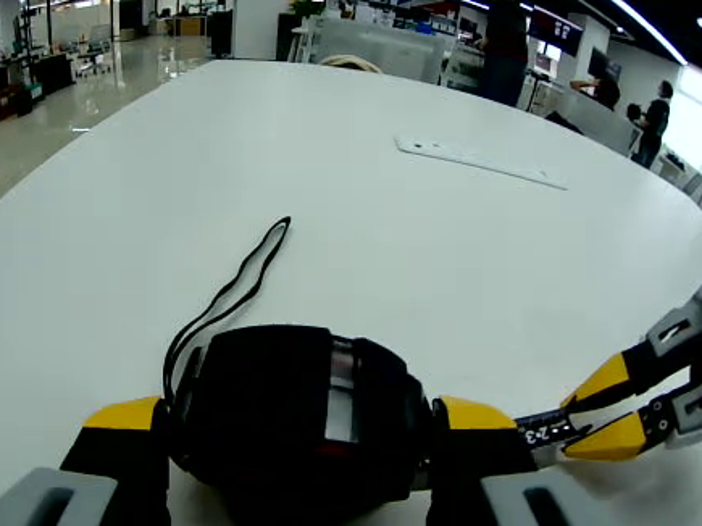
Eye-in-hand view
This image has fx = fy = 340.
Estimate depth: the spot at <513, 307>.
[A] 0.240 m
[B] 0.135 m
[A]
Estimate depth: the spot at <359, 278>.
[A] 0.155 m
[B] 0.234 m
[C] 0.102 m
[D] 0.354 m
[B]
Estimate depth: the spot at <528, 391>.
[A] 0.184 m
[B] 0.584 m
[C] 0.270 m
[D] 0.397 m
[A]
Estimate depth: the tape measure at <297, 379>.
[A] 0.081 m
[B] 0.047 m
[A]
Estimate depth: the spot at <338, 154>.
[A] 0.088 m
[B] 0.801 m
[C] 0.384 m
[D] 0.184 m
[C]
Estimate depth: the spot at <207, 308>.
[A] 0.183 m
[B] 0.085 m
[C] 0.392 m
[A]
